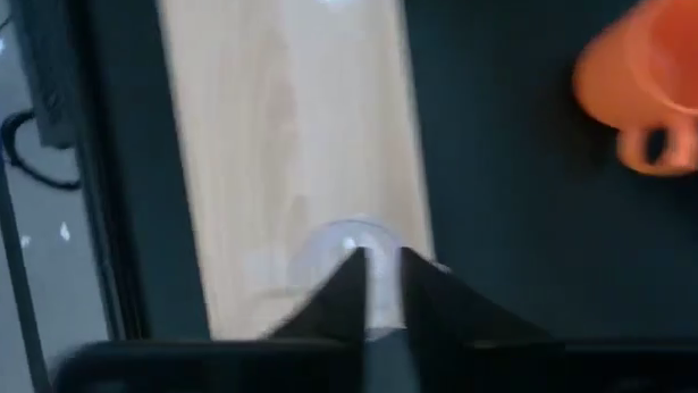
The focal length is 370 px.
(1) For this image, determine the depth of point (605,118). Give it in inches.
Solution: Somewhere near 11.3in.
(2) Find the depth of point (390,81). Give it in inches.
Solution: 11.7in or so.
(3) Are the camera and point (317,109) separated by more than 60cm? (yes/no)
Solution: No.
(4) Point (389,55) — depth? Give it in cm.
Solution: 29.7cm from the camera.
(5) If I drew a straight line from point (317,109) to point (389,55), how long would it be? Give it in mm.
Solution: Close to 73mm.
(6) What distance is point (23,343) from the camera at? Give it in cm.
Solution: Around 126.9cm.
